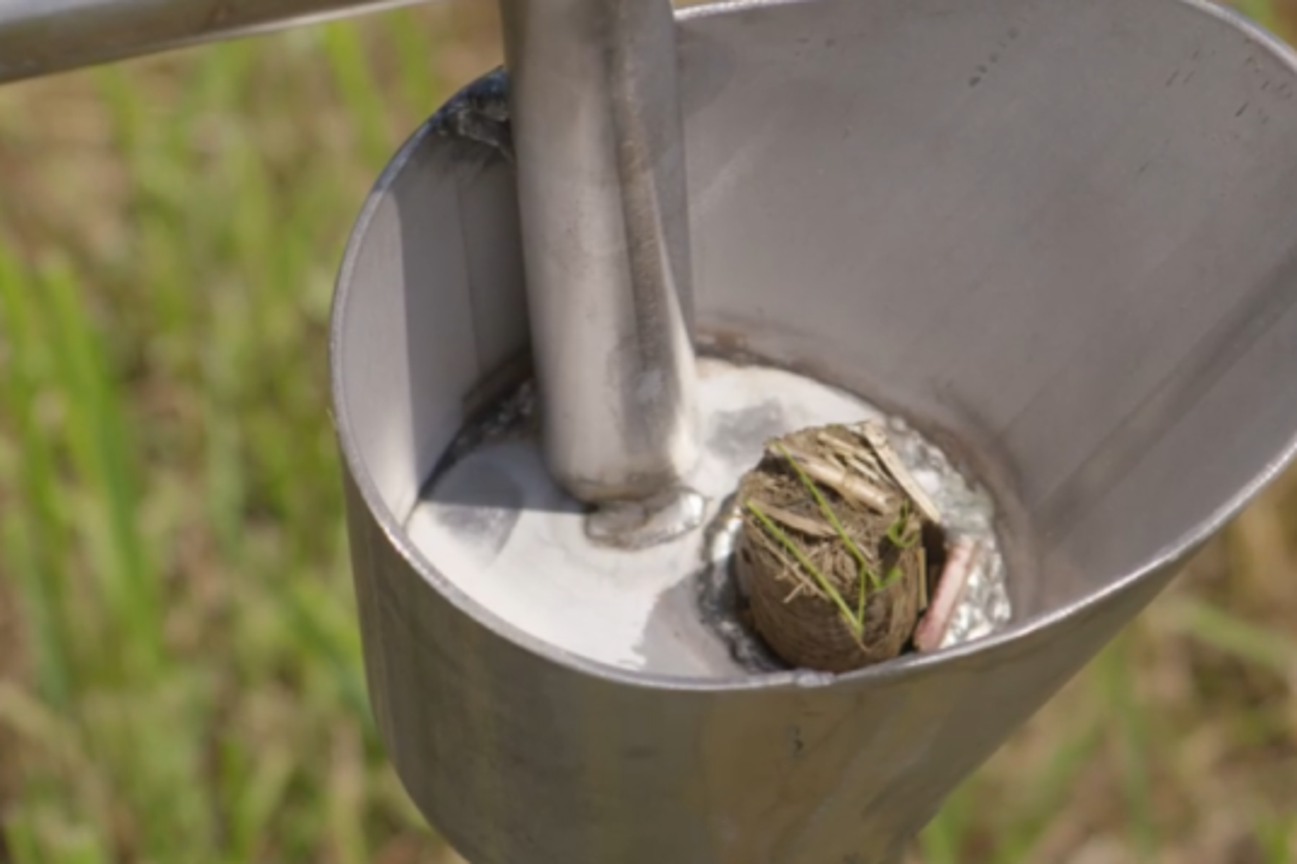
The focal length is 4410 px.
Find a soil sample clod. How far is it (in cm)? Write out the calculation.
Location: (833, 548)
Opposite edges: (828, 427), (836, 671)
Size in the image = √((836 − 828)² + (671 − 427)²) = 244 px
True size ≈ 3.6 cm
Depth = focal length × true size / size in the image = 4410 × 3.6 / 244 = 65.1 cm
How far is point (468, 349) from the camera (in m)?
0.686
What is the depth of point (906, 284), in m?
0.706
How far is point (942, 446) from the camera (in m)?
0.713
